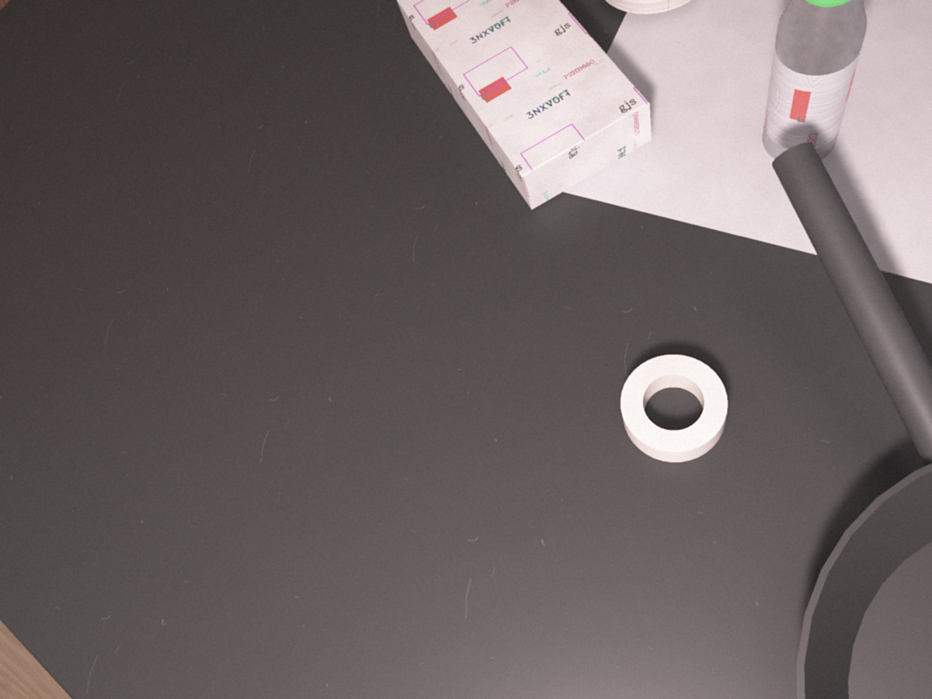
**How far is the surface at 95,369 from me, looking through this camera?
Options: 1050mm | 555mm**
555mm

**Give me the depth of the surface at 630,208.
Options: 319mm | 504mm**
504mm

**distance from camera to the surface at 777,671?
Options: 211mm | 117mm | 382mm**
382mm

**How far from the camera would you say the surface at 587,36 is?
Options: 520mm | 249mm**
520mm

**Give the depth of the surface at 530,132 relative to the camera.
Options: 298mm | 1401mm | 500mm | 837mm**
500mm

